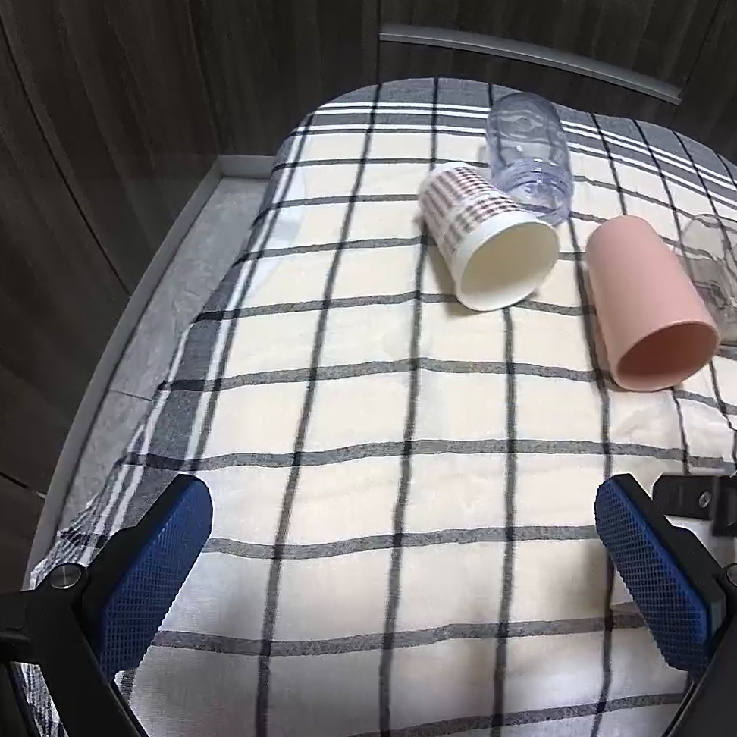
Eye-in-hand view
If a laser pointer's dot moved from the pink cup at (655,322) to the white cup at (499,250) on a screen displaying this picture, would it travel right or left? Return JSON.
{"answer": "left"}

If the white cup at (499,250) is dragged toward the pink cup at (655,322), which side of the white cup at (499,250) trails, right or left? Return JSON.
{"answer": "left"}

